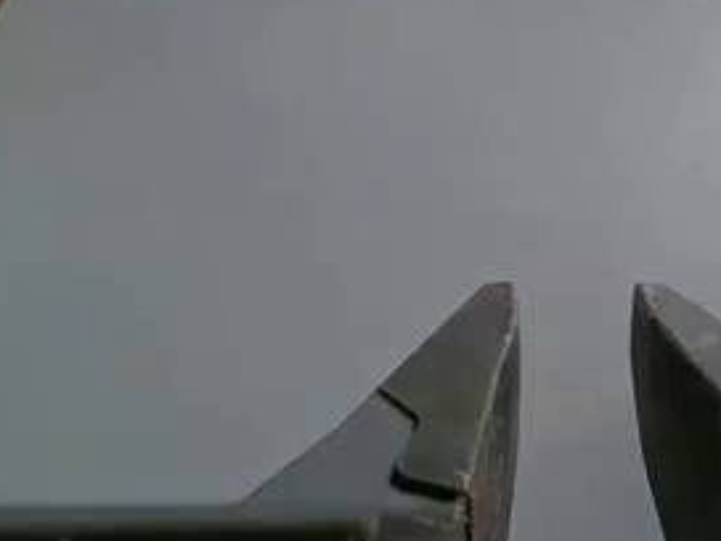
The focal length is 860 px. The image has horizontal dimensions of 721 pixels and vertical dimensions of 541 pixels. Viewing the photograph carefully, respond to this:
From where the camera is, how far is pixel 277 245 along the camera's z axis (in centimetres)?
34.2

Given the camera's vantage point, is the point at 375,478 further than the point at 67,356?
No

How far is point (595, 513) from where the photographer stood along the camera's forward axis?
265 millimetres

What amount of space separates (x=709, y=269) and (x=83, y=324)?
0.234 metres

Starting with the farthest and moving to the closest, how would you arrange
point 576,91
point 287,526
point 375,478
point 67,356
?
point 576,91
point 67,356
point 375,478
point 287,526

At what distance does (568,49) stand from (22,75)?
0.257m

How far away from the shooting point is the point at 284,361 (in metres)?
0.309

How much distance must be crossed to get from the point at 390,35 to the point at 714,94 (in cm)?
16.4

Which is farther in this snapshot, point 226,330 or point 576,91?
point 576,91

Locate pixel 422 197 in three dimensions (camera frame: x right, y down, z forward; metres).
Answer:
(0.027, -0.031, 0.356)

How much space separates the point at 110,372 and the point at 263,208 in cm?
8.7

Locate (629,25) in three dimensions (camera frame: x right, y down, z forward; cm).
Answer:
(14.2, -13.0, 43.0)

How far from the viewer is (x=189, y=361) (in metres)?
0.311

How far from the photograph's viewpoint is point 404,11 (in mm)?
441

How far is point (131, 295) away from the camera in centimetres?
33.0

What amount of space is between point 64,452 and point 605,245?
204 mm

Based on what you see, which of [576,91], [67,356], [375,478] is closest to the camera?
[375,478]

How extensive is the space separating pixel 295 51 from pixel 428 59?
0.064m

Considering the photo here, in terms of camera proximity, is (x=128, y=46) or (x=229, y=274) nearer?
(x=229, y=274)

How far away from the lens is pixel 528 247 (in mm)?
337

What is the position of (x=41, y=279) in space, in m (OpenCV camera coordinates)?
(-0.114, 0.002, 0.336)

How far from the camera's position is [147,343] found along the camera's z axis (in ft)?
1.038

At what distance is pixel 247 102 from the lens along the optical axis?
1.301 ft
